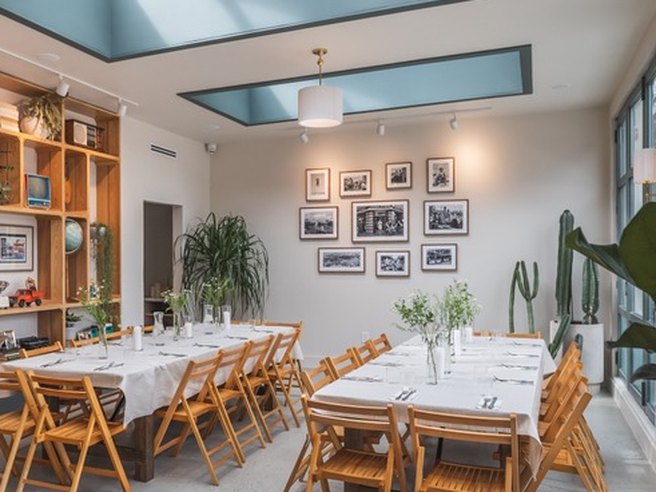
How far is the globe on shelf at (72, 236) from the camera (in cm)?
636.3
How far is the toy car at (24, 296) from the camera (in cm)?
582.0
